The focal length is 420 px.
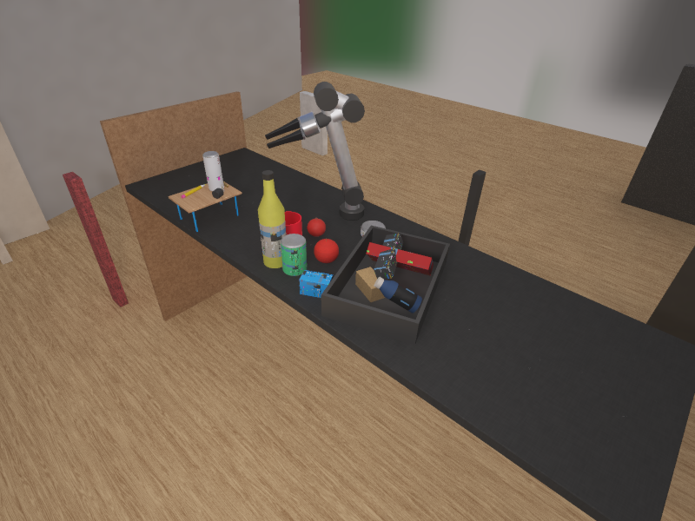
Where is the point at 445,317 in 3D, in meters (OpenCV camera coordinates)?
(0.266, 0.155, 1.139)

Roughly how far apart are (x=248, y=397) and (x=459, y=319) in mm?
1085

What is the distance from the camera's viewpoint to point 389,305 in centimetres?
116.8

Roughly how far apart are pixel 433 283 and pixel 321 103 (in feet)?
2.102

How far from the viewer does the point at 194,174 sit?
71.68 inches

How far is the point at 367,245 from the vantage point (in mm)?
1347

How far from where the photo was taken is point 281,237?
124.4 centimetres

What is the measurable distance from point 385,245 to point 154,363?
4.363 ft

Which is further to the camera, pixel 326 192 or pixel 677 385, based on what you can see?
pixel 326 192

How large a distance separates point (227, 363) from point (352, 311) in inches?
43.57

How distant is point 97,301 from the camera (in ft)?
7.447

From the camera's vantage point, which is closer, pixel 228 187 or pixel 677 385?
pixel 677 385

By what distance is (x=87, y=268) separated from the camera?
2.499m

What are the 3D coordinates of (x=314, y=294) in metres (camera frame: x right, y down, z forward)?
(-0.095, 0.097, 1.188)

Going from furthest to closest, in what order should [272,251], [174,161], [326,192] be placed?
[174,161]
[326,192]
[272,251]

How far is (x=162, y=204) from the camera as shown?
1598 millimetres

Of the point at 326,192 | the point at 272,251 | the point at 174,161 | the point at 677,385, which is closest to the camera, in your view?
the point at 677,385

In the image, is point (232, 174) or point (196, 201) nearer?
point (196, 201)

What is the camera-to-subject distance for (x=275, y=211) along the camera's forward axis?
1187 millimetres

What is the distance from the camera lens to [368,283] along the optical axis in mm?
1164

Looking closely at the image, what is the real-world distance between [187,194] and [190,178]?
1.218ft

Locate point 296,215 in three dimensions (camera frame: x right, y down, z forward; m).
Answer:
(-0.168, -0.148, 1.386)

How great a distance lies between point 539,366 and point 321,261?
665 millimetres
